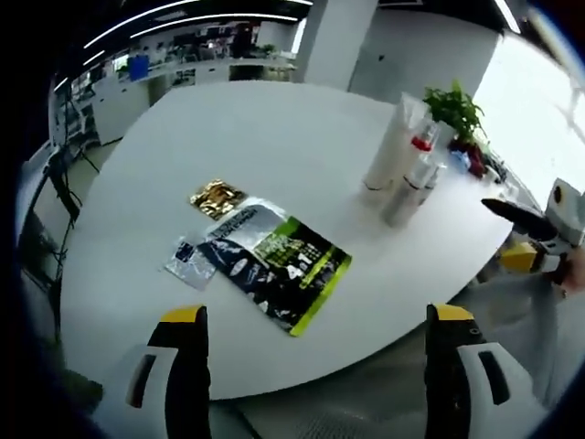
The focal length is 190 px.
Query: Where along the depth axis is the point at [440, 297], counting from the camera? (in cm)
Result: Maybe 23 cm.
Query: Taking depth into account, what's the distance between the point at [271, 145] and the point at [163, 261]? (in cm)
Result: That's roughly 29 cm.
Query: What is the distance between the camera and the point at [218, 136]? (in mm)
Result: Roughly 351 mm.
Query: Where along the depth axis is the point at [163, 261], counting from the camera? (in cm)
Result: Its depth is about 17 cm.
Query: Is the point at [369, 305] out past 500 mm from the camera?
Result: Nope.
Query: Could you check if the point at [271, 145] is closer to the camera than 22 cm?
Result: Nope.
